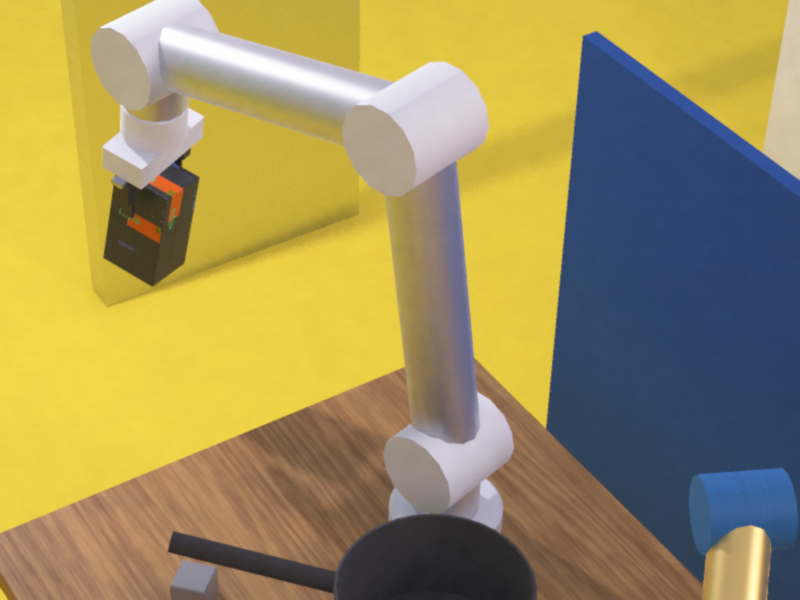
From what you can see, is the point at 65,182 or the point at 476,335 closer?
the point at 476,335

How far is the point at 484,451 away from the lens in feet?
6.369

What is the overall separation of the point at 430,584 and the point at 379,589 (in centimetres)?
5.8

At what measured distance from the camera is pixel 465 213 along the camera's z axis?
3.880 m

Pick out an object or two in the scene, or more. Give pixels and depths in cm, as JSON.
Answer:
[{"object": "cube", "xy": [194, 582], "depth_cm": 192.2}]

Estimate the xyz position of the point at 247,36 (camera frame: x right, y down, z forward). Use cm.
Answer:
(-28.3, -48.9, 343.9)

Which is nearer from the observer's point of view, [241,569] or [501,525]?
[241,569]

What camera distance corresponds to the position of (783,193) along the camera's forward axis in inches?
74.84

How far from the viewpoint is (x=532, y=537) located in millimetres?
2033

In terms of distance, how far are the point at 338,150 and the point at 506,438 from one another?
6.032 ft

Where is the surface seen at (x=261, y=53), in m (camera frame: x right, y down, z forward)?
(-0.139, -0.247, 1.860)

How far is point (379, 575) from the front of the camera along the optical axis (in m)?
1.925

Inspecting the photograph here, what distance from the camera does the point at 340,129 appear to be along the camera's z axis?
1.777m

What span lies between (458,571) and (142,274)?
535 mm

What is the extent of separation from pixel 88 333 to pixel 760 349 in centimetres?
182.6

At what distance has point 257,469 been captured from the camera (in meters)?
2.107

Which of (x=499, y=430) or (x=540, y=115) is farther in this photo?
(x=540, y=115)

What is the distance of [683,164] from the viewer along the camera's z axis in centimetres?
203.3
